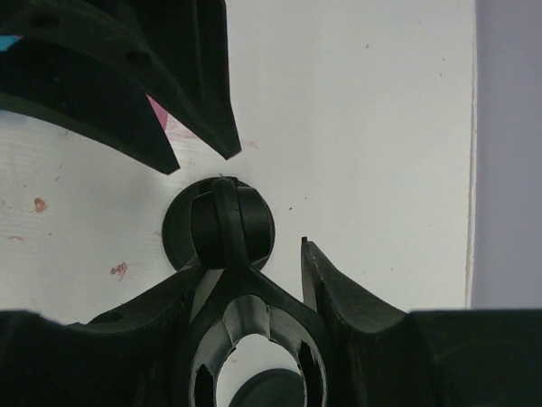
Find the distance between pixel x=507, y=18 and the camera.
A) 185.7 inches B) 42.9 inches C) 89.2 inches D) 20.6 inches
D
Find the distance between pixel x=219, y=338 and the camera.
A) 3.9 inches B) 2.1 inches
A
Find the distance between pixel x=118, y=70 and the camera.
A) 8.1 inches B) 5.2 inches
B
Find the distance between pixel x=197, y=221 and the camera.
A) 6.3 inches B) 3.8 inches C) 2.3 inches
B
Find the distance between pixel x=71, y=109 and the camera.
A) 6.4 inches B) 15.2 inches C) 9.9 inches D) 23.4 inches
A
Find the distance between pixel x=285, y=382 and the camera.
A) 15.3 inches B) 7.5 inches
A
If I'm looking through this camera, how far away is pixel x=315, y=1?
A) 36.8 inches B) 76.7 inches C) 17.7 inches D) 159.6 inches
C
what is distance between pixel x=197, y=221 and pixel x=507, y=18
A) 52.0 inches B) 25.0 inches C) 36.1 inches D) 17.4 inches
B
